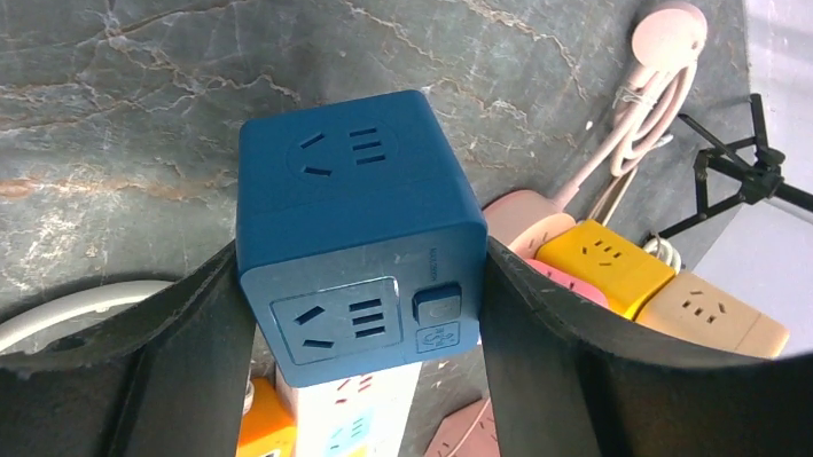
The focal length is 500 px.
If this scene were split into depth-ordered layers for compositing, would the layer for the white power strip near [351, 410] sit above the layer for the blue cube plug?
No.
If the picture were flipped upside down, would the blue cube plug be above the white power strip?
No.
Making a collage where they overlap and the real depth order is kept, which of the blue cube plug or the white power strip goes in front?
The blue cube plug.
